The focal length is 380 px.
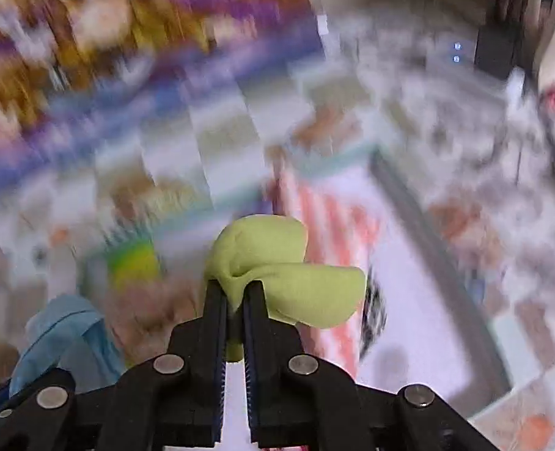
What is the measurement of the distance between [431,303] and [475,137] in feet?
0.587

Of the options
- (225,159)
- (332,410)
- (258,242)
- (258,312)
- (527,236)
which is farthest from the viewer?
(225,159)

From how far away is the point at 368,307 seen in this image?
0.830ft

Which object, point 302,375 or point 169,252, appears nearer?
point 302,375

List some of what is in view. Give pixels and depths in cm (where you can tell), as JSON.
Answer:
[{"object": "mask", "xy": [66, 339]}, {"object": "tray", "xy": [424, 213], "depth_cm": 27.7}, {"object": "pink cloth", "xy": [319, 213], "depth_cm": 25.8}]

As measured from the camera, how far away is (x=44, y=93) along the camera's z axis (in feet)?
1.238

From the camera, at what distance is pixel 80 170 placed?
0.424m

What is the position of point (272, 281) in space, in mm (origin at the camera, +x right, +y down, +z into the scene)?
(-2, 19, 124)

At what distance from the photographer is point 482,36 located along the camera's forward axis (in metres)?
0.297

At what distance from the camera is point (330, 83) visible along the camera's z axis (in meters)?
0.406

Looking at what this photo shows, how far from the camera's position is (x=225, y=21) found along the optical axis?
15.13 inches

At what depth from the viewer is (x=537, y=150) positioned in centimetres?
31.1

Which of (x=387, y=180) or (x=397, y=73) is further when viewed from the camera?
(x=397, y=73)

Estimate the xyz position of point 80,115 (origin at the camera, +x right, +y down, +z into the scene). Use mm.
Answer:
(-245, -135, 409)

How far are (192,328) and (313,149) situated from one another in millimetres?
291

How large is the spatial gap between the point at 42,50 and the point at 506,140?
1.728ft

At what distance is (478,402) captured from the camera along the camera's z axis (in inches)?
8.69

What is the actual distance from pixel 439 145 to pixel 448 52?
123mm
